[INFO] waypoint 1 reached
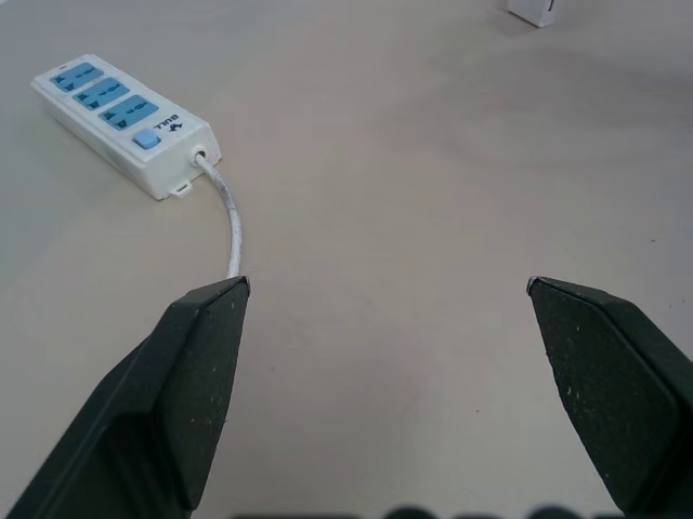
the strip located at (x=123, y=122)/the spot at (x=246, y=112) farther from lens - the spot at (x=246, y=112)
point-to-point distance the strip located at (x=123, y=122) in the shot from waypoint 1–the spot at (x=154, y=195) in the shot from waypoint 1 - 5.5 centimetres
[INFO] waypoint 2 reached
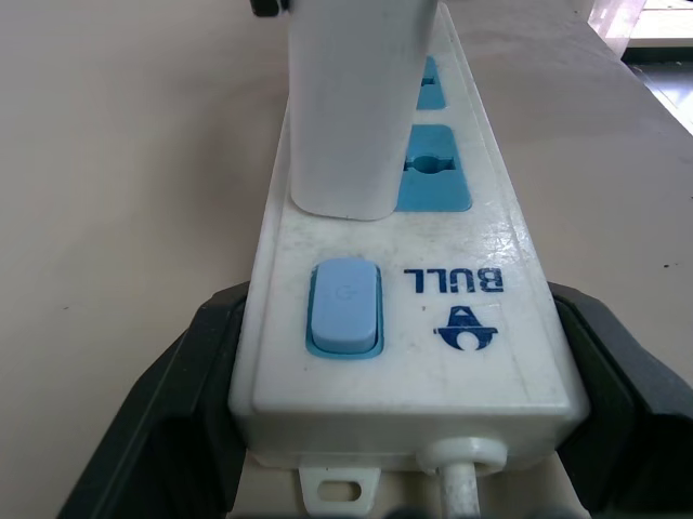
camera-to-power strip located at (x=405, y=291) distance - 7.8 centimetres
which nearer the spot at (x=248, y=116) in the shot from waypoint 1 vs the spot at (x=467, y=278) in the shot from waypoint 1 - the spot at (x=467, y=278) in the shot from waypoint 1
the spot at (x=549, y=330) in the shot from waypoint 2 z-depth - 7.3 centimetres
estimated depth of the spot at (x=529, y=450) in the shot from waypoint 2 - 7.3 centimetres
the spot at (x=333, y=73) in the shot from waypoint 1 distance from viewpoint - 34.9 centimetres
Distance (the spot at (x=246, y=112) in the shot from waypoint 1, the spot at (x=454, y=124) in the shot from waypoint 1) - 15.7 centimetres
